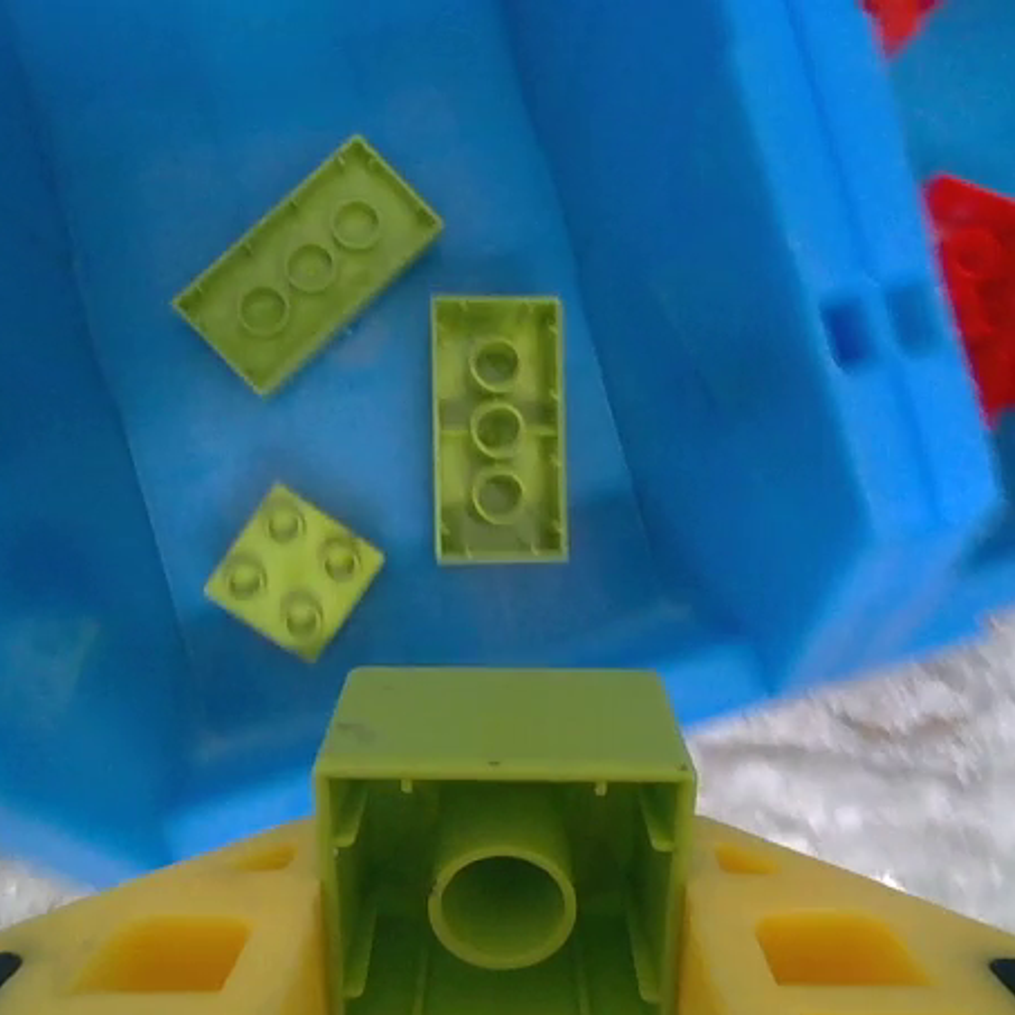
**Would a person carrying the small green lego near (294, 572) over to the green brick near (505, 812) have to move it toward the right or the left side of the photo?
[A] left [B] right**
[B] right

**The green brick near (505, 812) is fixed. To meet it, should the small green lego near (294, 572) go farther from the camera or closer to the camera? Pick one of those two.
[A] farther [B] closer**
[B] closer

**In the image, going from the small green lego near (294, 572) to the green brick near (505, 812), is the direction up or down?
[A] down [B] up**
[A] down

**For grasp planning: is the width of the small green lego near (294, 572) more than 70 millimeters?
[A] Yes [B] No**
[B] No

